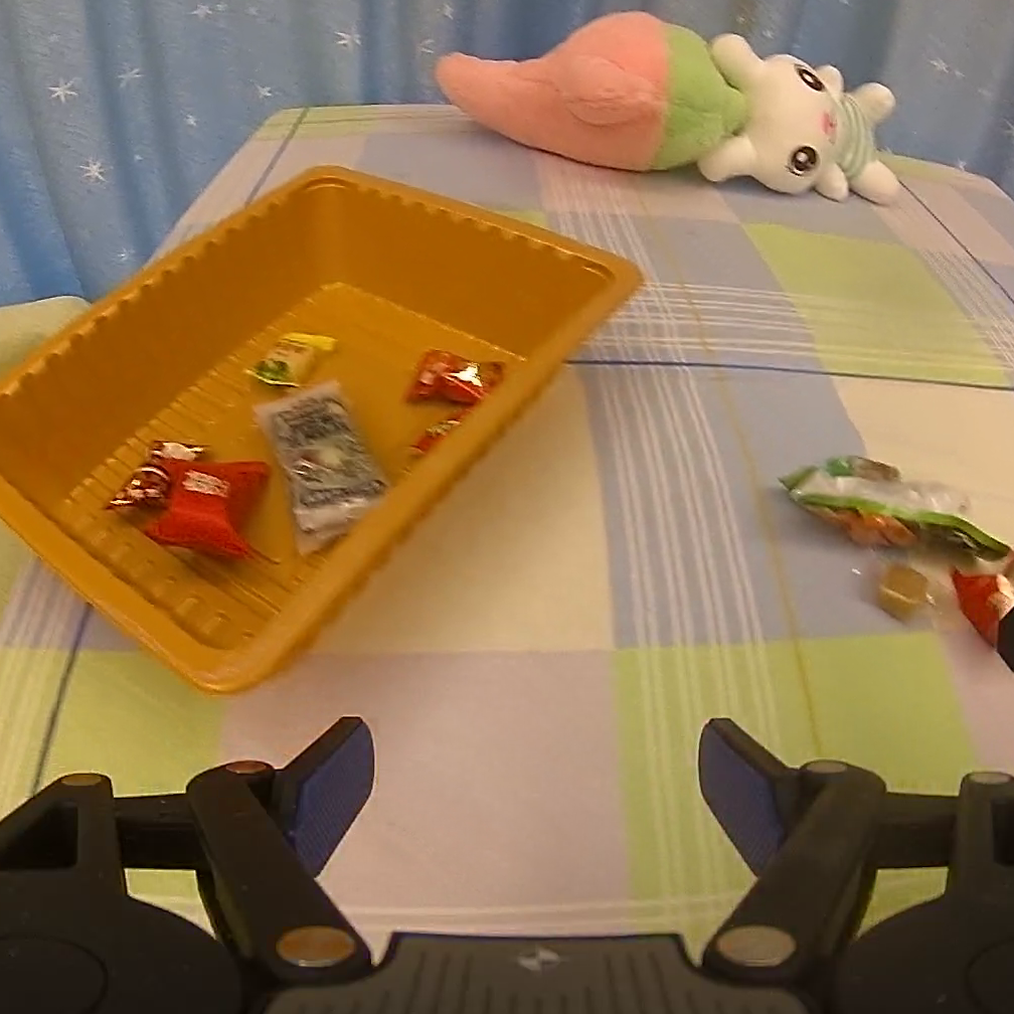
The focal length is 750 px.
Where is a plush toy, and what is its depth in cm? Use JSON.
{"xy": [678, 110], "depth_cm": 47.9}
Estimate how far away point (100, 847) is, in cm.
7.1
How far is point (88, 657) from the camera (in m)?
0.268
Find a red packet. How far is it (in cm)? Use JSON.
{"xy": [205, 514], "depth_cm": 27.9}
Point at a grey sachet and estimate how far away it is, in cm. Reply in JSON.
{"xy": [323, 457], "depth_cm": 31.0}
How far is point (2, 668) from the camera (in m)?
0.259
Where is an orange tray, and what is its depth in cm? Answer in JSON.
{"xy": [330, 586], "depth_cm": 22.2}
